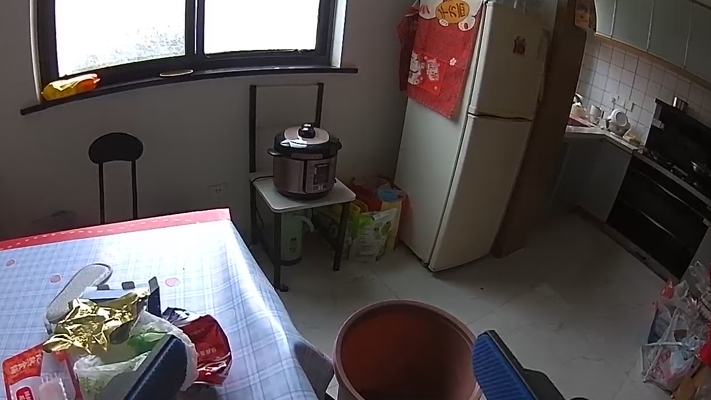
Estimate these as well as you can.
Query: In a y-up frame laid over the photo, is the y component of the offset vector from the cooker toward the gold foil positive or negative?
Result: negative
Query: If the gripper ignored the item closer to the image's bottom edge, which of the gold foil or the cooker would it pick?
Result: the cooker
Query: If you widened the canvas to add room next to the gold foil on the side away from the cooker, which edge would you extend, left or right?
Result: left
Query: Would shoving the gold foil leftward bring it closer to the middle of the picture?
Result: no
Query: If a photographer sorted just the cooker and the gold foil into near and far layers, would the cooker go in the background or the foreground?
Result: the background
